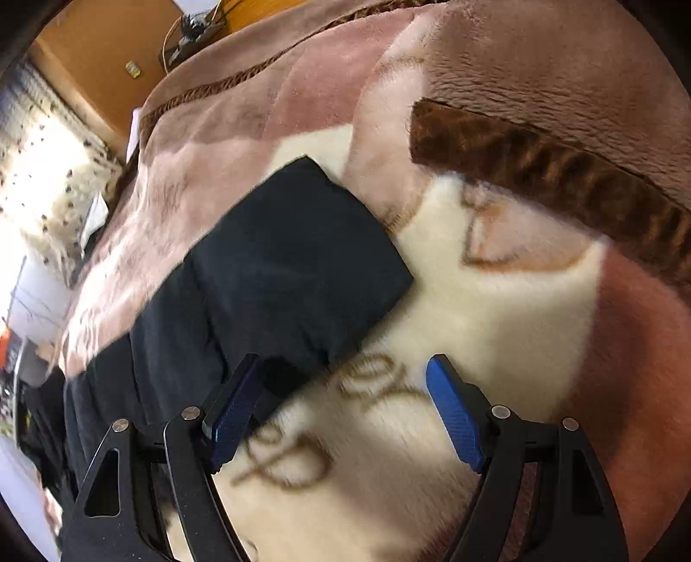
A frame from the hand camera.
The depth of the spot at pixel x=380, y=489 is 9.8 cm.
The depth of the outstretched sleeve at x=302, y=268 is 14.0 cm.
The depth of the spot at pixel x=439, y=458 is 9.5 cm.
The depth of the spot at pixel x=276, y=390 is 13.2 cm.
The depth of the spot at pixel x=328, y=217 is 14.9 cm.
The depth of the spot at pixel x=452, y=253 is 12.3 cm.
